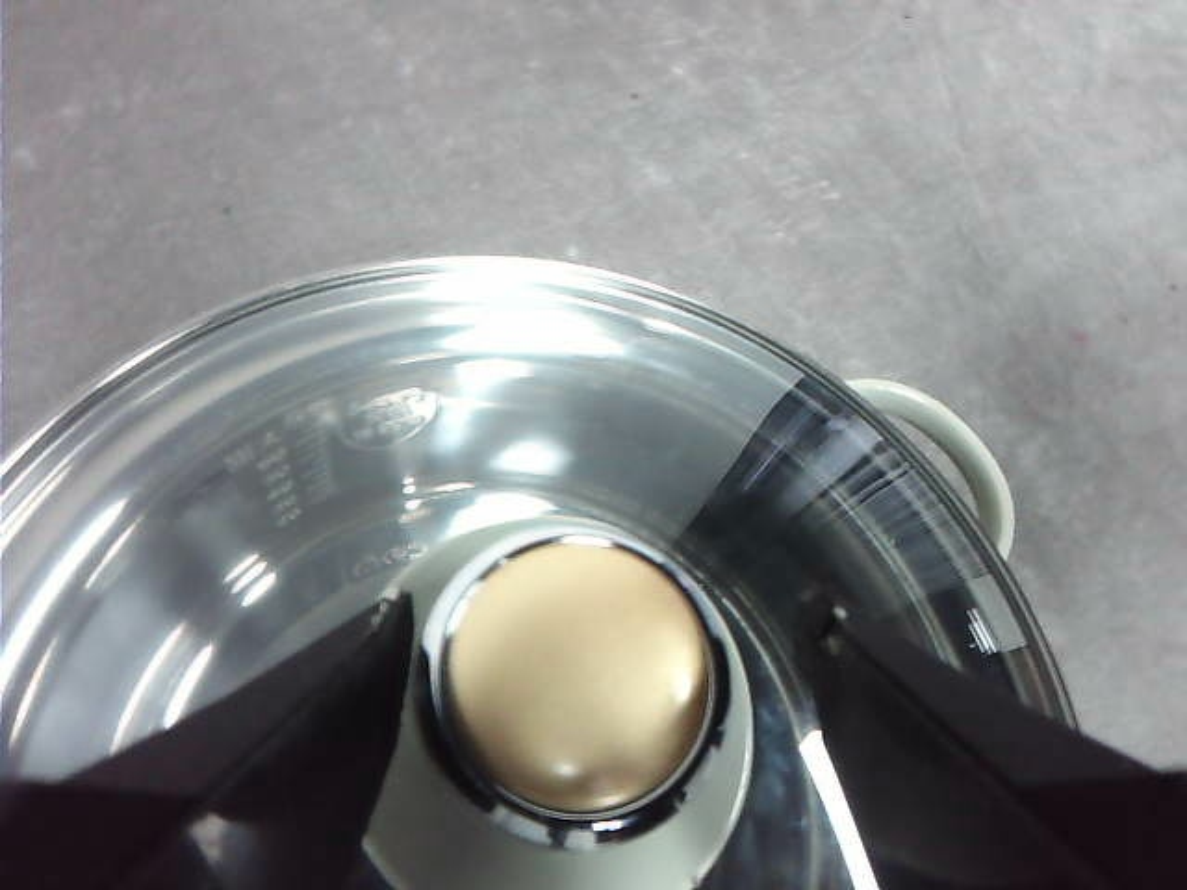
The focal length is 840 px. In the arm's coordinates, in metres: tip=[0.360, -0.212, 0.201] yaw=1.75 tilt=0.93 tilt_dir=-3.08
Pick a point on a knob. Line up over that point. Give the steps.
Knob: at (577, 677)
Spot straight below the gripper: (607, 616)
Gap right in the image ≈ -0.005 m
Gap up in the image ≈ -0.011 m
Image right, in the arm's axes = (cos(yaw), sin(yaw)) = (cos(1.75), sin(1.75)) = (-0.178, 0.984)
Image up, in the arm's axes = (-sin(yaw), cos(yaw)) = (-0.984, -0.178)
Move = gap right × image right + gap up × image up = -0.005 × (-0.178, 0.984) + (-0.011) × (-0.984, -0.178) = (0.012, -0.003) m
Goal = tip + move = (0.360, -0.212) + (0.012, -0.003) = (0.372, -0.215) m
Distance to move = √(0.012² + (-0.003)²) = 0.012 m
Lined up already (within 0.02 m)? 0.012 < 0.02, so yes
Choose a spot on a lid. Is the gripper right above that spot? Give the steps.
Lid: at (371, 447)
Spot straight below the gripper: (607, 616)
Gap right in the image ≈ -0.051 m
Gap up in the image ≈ 0.070 m
Image right, in the arm's axes = (cos(yaw), sin(yaw)) = (cos(1.75), sin(1.75)) = (-0.178, 0.984)
Image up, in the arm's axes = (-sin(yaw), cos(yaw)) = (-0.984, -0.178)
Move = gap right × image right + gap up × image up = -0.051 × (-0.178, 0.984) + 0.070 × (-0.984, -0.178) = (-0.060, -0.063) m
Goal = tip + move = (0.360, -0.212) + (-0.060, -0.063) = (0.300, -0.275) m
Distance to move = √((-0.060)² + (-0.063)²) = 0.087 m
Lined up (within 0.02 m)? 0.087 ≥ 0.02, so no
